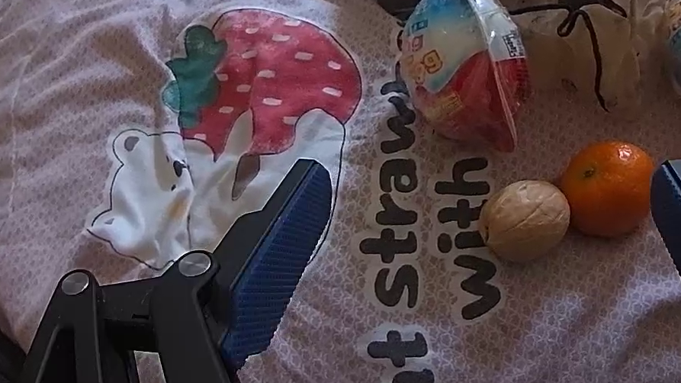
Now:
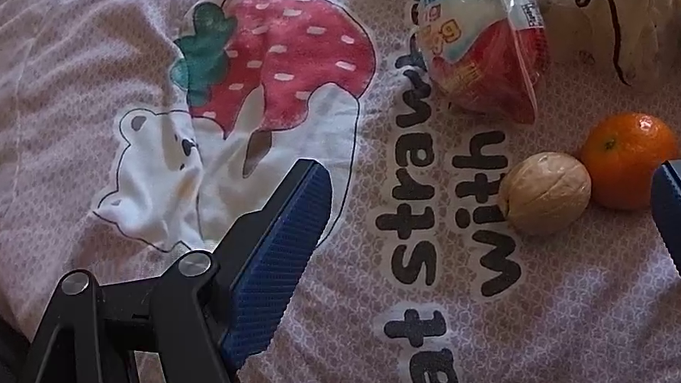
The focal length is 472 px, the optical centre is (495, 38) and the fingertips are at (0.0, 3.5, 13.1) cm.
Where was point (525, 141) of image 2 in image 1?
[508, 167]
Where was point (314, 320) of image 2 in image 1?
[300, 339]
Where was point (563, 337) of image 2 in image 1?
[541, 360]
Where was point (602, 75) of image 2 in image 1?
[584, 103]
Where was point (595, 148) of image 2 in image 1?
[575, 176]
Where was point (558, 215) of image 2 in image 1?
[535, 243]
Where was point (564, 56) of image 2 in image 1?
[547, 84]
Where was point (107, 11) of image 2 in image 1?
[100, 32]
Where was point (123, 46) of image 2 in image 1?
[116, 67]
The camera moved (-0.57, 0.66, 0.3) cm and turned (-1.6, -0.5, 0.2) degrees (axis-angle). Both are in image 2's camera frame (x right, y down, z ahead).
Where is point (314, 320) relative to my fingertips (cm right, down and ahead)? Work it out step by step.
Match in image 1: (300, 339)
Lens distortion: too large to triangulate
Depth by eye ≈ 14.0 cm
Right of the camera ≈ -6.6 cm
Down from the camera ≈ 10.2 cm
Offset = (right, down, depth) - fingertips = (-6.6, 10.2, 14.0) - (0.0, 3.5, 13.1) = (-6.6, 6.7, 0.9) cm
Between the fingers? no
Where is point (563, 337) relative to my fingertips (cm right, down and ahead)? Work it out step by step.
Match in image 1: (541, 360)
Lens distortion: too large to triangulate
Depth by eye ≈ 14.1 cm
Right of the camera ≈ 2.4 cm
Down from the camera ≈ 10.5 cm
Offset = (right, down, depth) - fingertips = (2.4, 10.5, 14.1) - (0.0, 3.5, 13.1) = (2.4, 7.0, 1.0) cm
Between the fingers? no
